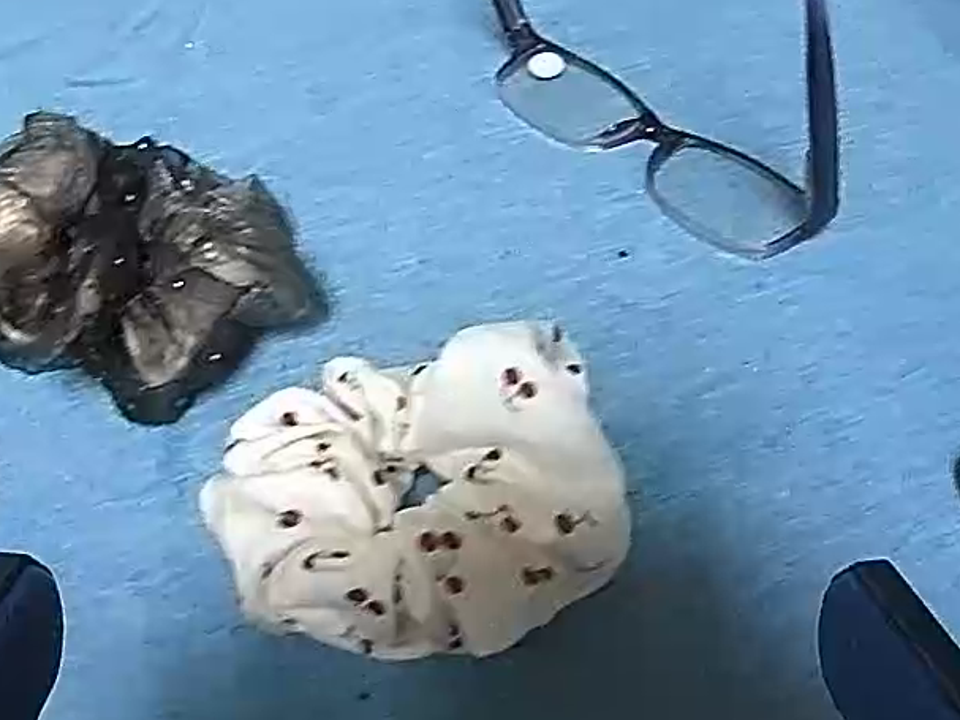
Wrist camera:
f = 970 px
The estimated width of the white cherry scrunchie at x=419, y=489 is 8.3 centimeters.
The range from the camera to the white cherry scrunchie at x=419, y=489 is 20.5 centimeters.
